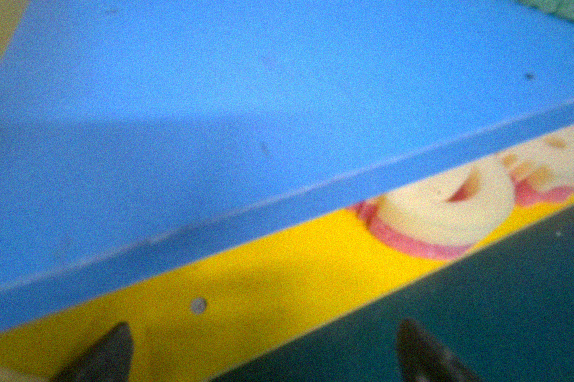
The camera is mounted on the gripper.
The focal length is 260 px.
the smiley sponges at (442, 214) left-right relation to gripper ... right
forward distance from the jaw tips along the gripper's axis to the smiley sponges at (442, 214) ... 7 centimetres
